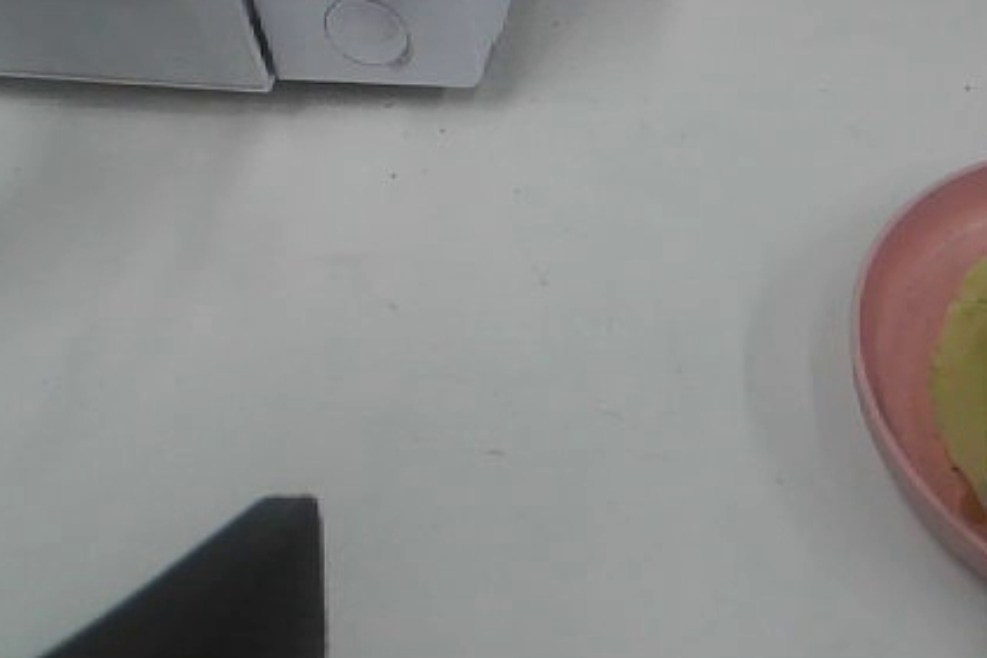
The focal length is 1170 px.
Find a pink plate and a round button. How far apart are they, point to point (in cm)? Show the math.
Pink plate: at (974, 212), depth ≈ 46.9 cm
Round button: at (367, 34), depth ≈ 50.6 cm
Offset in the image plane ≈ 26.3 cm
Depth offset = 50.6 - 46.9 = 3.7 cm
Distance = √(offset in the image plane² + depth offset²) = √(26.3² + 3.7²) = 26.6 cm
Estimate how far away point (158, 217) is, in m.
0.50
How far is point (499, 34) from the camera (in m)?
0.58
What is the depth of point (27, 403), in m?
0.43
